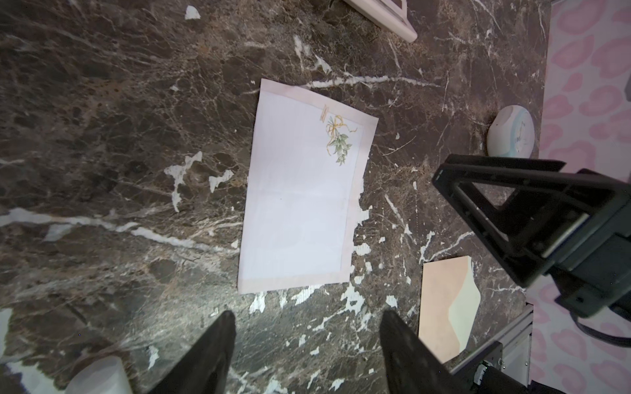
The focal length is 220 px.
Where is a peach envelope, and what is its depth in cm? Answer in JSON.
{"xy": [440, 306], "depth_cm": 34.0}
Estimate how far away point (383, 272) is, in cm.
27.4
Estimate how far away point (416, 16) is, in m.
0.27
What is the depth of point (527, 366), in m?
0.58
